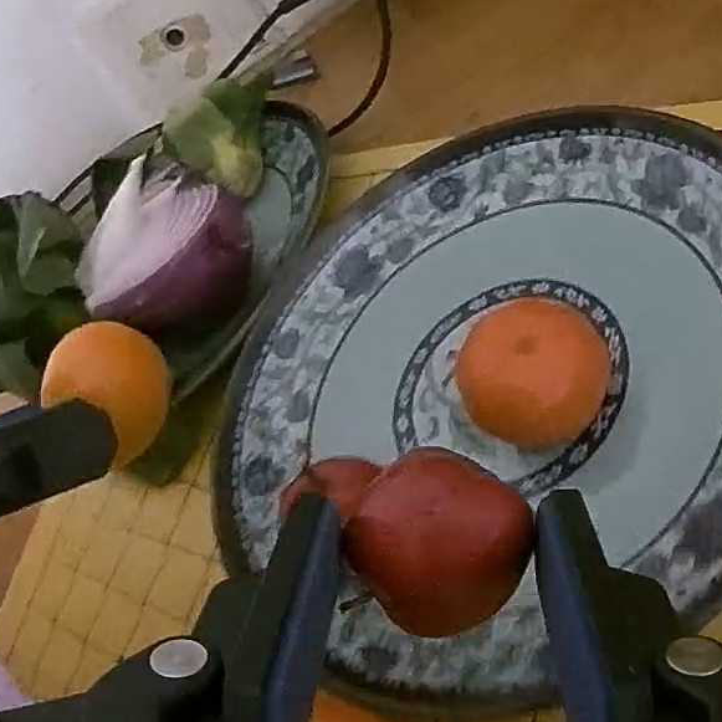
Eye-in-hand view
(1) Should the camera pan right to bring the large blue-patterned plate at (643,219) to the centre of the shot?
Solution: yes
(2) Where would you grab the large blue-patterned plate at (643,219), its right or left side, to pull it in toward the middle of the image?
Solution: left
